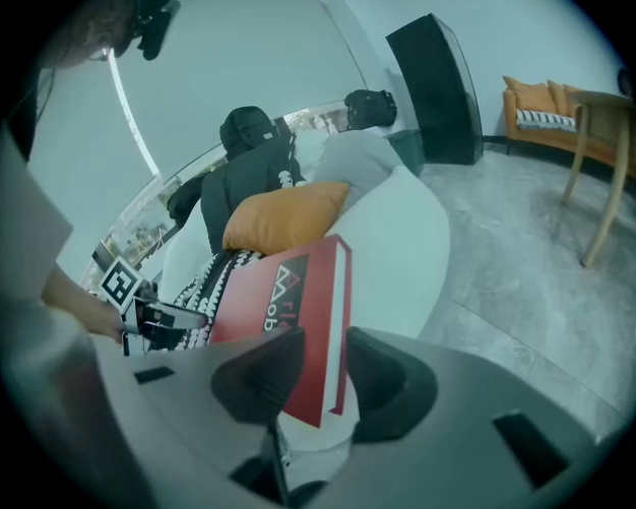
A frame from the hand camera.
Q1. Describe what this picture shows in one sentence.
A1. A fisheye view from a gripper shows its jaws around a red book on a white sofa strewn with an orange cushion, dark items and a patterned cloth, with another gripper at the left and an orange-cushioned seat across a grey floor.

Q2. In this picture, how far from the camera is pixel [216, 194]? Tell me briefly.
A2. Approximately 0.512 m.

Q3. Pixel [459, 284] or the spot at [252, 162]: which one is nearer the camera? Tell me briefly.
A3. The nearer one is pixel [459, 284].

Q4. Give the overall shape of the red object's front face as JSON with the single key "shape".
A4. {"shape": "rectangle"}

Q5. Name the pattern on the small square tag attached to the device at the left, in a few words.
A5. black-and-white blocky marker pattern

